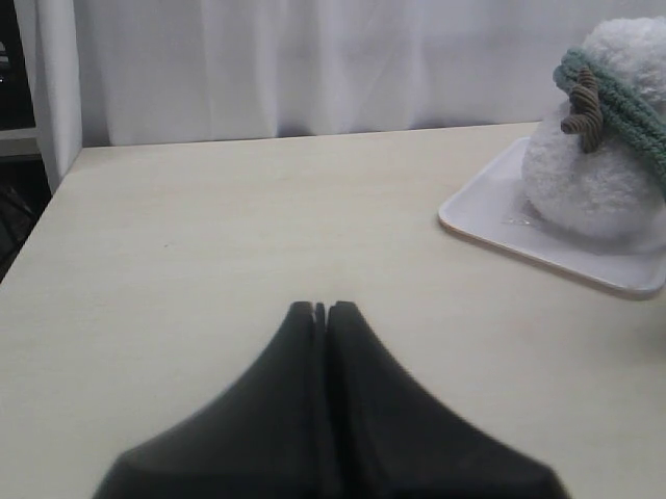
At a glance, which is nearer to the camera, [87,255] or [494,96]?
[87,255]

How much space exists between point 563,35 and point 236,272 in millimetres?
508

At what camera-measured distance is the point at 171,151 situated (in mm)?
658

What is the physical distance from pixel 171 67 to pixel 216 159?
4.88 inches

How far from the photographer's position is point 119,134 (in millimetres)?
670

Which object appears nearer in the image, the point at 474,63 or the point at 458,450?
the point at 458,450

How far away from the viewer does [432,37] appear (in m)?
0.638

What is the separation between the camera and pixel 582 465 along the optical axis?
0.916 ft

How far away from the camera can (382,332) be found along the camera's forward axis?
385 mm

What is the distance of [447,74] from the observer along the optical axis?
66.4 centimetres

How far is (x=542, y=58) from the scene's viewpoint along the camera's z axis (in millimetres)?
660

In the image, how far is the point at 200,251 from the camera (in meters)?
0.473

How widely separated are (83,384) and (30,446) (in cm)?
4.8

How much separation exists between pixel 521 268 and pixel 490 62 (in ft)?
1.113

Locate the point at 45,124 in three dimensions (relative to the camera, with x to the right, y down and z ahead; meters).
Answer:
(-0.335, -0.120, 0.606)

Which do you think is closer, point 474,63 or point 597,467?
point 597,467

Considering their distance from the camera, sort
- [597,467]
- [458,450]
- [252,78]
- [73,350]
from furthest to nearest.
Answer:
[252,78], [73,350], [597,467], [458,450]

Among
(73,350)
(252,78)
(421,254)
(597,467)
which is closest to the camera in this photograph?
(597,467)

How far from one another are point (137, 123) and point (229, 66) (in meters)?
0.143

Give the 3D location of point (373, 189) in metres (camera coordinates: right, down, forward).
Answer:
(0.046, -0.040, 0.558)

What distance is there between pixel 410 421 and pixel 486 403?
10.75 inches

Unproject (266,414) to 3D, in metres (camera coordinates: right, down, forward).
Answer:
(-0.009, 0.025, 0.069)

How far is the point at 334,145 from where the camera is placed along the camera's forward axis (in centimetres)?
66.3
